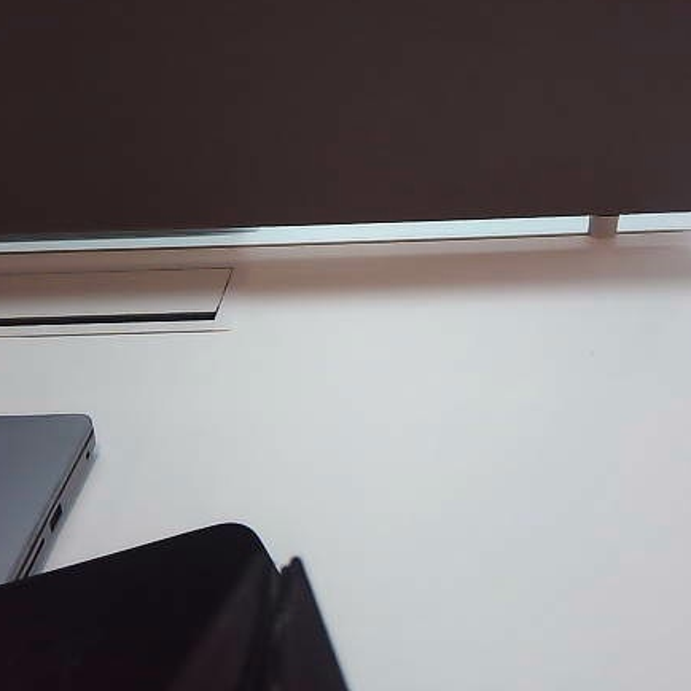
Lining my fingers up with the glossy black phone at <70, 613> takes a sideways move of 4.0 inches to the left.
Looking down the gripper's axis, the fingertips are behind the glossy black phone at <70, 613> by 4.4 inches.
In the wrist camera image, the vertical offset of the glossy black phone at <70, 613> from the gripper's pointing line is 6.5 inches down.
